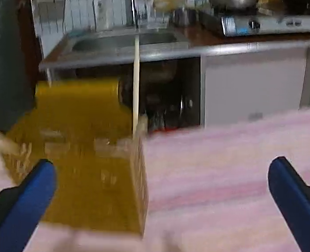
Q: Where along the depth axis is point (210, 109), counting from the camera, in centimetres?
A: Estimated at 115.4 cm.
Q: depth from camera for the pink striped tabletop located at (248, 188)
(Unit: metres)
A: The pink striped tabletop located at (248, 188) sits about 0.358 m away.
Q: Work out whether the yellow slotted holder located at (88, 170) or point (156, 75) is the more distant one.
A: It would be point (156, 75).
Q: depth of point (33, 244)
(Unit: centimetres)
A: That's 30.1 cm.
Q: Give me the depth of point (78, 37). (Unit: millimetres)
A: Somewhere near 1266 mm.
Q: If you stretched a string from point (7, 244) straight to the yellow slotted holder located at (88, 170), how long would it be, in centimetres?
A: I get 19.0 cm.
